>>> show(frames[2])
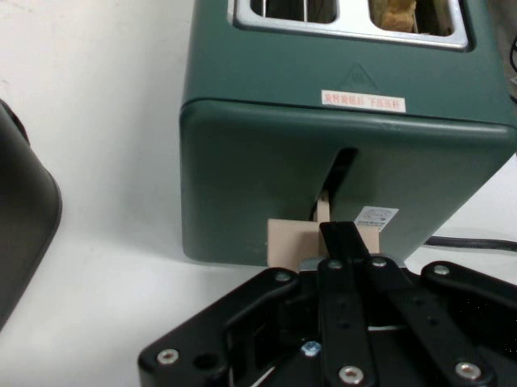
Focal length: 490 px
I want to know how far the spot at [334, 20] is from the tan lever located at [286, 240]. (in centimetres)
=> The actual distance between the spot at [334, 20] and the tan lever located at [286, 240] is close to 9.3 cm.
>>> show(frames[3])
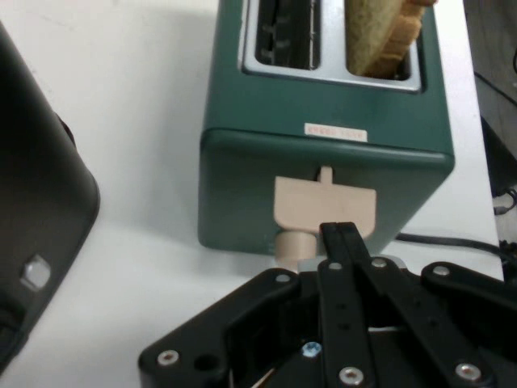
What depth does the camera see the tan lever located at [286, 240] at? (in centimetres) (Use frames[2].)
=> The tan lever located at [286, 240] sits 21.2 cm from the camera.
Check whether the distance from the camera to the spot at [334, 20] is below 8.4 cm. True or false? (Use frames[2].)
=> false
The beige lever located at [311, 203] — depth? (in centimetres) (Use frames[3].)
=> The beige lever located at [311, 203] appears at a camera distance of 23.9 cm.
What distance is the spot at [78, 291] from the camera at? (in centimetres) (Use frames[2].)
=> The range from the camera to the spot at [78, 291] is 30.1 cm.
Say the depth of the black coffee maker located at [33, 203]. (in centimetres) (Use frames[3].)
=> The estimated depth of the black coffee maker located at [33, 203] from the camera is 28.4 cm.
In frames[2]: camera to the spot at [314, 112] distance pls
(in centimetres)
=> The camera is separated from the spot at [314, 112] by 17.5 cm.
